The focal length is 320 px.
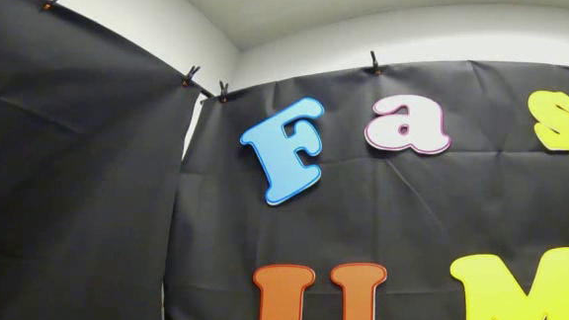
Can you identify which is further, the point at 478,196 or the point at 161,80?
the point at 161,80

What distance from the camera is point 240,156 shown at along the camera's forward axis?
3.036 feet

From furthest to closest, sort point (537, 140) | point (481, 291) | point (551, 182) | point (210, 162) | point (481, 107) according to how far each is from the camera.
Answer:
point (210, 162)
point (481, 107)
point (537, 140)
point (551, 182)
point (481, 291)

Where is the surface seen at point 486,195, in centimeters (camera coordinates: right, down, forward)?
(46.3, 6.8, 61.9)

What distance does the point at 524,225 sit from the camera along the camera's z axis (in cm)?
54.1

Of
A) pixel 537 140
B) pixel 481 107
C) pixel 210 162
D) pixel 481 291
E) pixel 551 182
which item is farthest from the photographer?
pixel 210 162

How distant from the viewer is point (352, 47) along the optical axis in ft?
5.866

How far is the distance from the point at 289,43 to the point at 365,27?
52.3 centimetres

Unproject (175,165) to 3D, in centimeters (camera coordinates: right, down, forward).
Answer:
(-32.5, 0.3, 90.7)

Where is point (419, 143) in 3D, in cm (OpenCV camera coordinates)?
(33.8, -6.0, 75.7)

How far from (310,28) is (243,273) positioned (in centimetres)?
200.8

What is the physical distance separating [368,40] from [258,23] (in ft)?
2.684

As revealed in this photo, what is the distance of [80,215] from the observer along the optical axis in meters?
0.623

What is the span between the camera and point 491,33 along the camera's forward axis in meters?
1.248

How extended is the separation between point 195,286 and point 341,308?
36.4 cm

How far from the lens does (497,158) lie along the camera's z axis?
660 millimetres

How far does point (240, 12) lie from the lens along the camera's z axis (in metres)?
2.021

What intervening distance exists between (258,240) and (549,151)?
805mm

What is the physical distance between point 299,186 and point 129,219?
447mm

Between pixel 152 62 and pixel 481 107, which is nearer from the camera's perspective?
pixel 481 107

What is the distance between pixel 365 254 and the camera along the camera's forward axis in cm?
63.1

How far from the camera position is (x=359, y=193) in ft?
2.397

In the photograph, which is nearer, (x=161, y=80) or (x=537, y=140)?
(x=537, y=140)
